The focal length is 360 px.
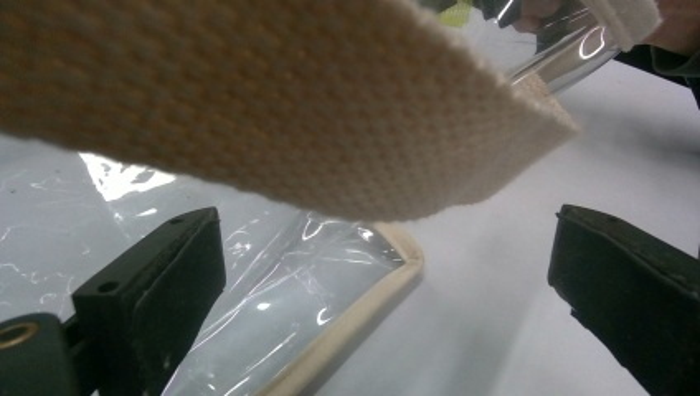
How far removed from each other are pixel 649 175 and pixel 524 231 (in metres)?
0.166

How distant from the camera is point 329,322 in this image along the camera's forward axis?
0.506 feet

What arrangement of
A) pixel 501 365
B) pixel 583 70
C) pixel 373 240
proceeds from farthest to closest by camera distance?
pixel 373 240
pixel 501 365
pixel 583 70

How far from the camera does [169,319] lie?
0.224ft

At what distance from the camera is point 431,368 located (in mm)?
150

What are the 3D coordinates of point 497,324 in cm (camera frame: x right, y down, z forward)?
(7.0, 6.0, 17.1)

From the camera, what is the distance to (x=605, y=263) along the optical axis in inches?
2.90

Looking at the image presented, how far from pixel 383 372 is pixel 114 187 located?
0.542 feet

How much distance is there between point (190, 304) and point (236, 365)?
7.3 cm

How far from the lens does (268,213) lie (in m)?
0.193

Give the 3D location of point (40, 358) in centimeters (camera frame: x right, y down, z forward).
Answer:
(-4.2, 2.2, 4.8)

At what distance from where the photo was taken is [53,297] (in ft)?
0.473

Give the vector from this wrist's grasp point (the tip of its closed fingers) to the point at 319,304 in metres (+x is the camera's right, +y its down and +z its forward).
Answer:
(-0.023, 0.040, 0.046)

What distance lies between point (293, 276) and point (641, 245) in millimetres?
132

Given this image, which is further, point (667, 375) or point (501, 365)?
point (501, 365)

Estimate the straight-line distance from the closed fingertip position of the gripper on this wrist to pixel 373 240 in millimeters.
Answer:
74

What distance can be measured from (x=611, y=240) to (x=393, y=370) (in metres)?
0.103

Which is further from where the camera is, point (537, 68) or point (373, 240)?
point (373, 240)

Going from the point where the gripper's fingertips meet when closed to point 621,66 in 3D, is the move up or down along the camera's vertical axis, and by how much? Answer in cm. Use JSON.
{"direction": "up", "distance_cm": 18.8}

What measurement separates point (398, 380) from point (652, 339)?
10.0cm

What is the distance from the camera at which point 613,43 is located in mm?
115

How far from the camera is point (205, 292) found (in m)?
0.084

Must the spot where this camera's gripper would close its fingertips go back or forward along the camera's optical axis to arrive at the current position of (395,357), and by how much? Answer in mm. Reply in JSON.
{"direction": "forward", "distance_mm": 37}

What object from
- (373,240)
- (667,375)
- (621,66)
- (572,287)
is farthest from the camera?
(621,66)

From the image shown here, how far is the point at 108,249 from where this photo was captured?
0.163 m

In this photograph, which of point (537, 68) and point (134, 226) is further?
point (134, 226)

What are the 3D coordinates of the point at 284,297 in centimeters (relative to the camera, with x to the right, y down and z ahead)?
(-2.9, 4.4, 15.9)
